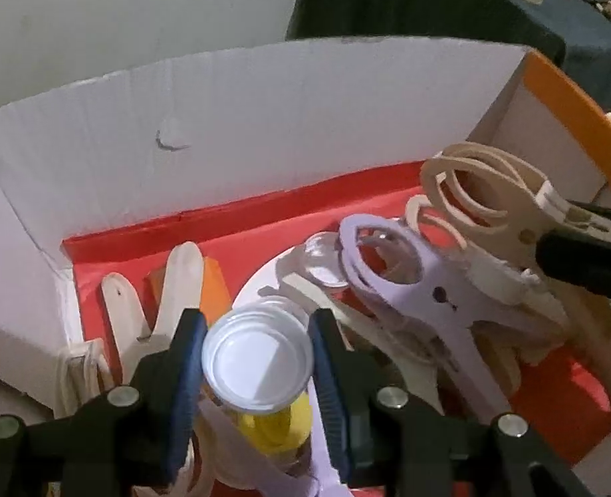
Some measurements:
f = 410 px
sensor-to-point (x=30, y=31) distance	0.646 m
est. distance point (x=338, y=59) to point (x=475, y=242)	0.096 m
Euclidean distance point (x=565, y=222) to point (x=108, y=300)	0.195 m
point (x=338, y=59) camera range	0.158 m
